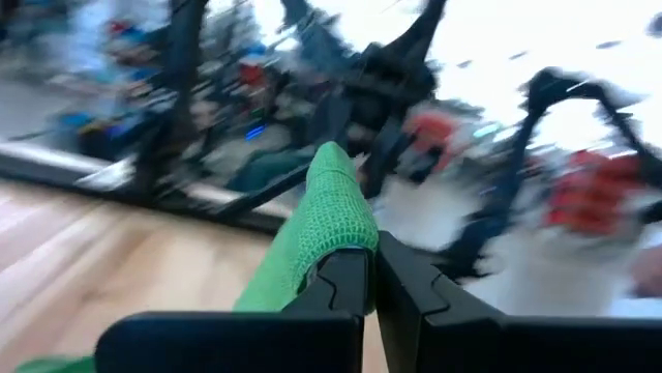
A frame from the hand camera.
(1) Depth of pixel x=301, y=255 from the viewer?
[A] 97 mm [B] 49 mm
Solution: [A] 97 mm
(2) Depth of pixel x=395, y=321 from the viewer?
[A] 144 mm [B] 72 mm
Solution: [B] 72 mm
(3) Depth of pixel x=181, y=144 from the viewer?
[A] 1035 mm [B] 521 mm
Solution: [B] 521 mm
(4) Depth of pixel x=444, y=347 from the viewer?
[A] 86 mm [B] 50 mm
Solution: [B] 50 mm
